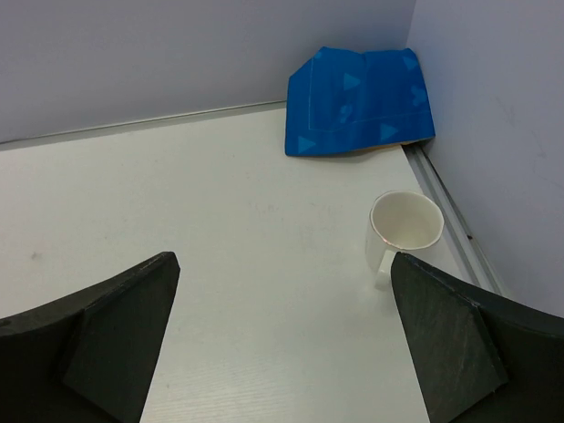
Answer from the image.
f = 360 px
Query: Please report the distance between the lens and point [547, 168].
[1] 3872 mm
[2] 1807 mm
[3] 843 mm
[4] 394 mm
Result: 4
Query: whether point [504, 65] is farther from the viewer than point [323, 62]
[1] Yes
[2] No
Result: 2
Query: Need the camera-distance difference: point [272, 138] minus point [509, 389].
[1] 585 mm
[2] 919 mm
[3] 1442 mm
Result: 1
Query: Please compare point [443, 110] and point [504, 153] and say which is nearer to the camera.
[1] point [443, 110]
[2] point [504, 153]
Result: 2
Query: If you measured straight from point [504, 65] to point [547, 168] with a ruler, what would you get?
[1] 138 mm
[2] 249 mm
Result: 1
